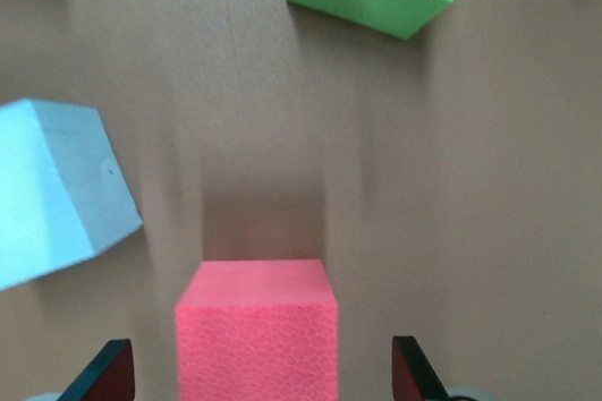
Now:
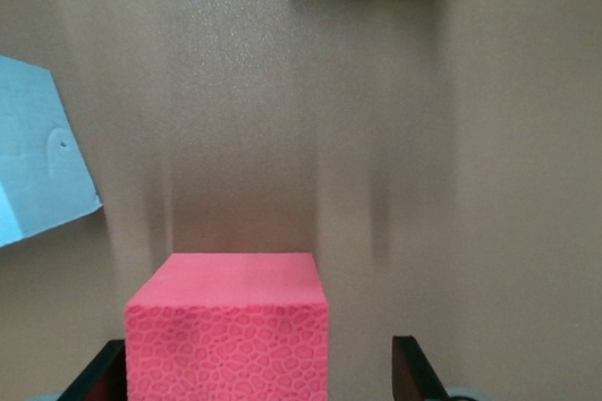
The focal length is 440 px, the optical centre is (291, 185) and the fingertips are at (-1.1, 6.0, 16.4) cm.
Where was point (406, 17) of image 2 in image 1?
[398, 59]
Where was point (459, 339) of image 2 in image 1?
[448, 331]
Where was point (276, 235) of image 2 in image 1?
[290, 244]
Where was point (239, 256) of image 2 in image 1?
[261, 263]
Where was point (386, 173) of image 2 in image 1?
[382, 190]
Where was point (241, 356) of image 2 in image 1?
[268, 346]
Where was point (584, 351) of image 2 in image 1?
[555, 340]
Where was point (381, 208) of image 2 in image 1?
[379, 220]
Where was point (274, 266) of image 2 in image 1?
[291, 272]
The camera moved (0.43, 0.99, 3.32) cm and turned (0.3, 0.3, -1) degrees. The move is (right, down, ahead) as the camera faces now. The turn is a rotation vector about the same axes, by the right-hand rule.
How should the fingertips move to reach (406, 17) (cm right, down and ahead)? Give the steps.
Same point in image 1: (398, 59)
Lens distortion: small
With the camera's turn undone = (398, 59) rotated by (-0.3, -0.3, 1) degrees = (398, 64)
Disparity in y = 64 − 17 = 47 px
Pixels from centre = 64 − 185 = -121 px
Depth = (focal length × move down − pixels from centre × move ahead) ÷ disparity = (440 × 0.99 − (-121) × 3.32) ÷ 47 = (435.6 − (-401.72)) ÷ 47 = 837.32 ÷ 47 = 17.8 cm
Right of the camera = (x − centre x) × depth ÷ focal length = (406 − 291) × 17.8 ÷ 440 = 4.7 cm
Down from the camera = (y − centre y) × depth ÷ focal length = (17 − 185) × 17.8 ÷ 440 = -6.8 cm
Offset = (right, down, depth) − fingertips = (4.7, -6.8, 17.8) − (-1.1, 6.0, 16.4) = (5.8, -12.8, 1.4) cm
Between the fingers? no
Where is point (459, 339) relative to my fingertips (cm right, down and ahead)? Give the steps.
Same point in image 1: (448, 331)
Lens distortion: small
With the camera's turn undone = (448, 331) rotated by (-0.3, -0.3, 1) degrees = (443, 336)
Disparity in x = 443 − 459 = -16 px
Pixels from centre = 443 − 291 = 152 px
Depth = (focal length × move right − pixels from centre × move ahead) ÷ disparity = (440 × 0.43 − 152 × 3.32) ÷ (-16) = (189.2 − 504.64) ÷ (-16) = -315.44 ÷ (-16) = 19.7 cm
Right of the camera = (x − centre x) × depth ÷ focal length = (459 − 291) × 19.7 ÷ 440 = 7.5 cm
Down from the camera = (y − centre y) × depth ÷ focal length = (339 − 185) × 19.7 ÷ 440 = 6.9 cm
Offset = (right, down, depth) − fingertips = (7.5, 6.9, 19.7) − (-1.1, 6.0, 16.4) = (8.6, 0.9, 3.3) cm
Between the fingers? no
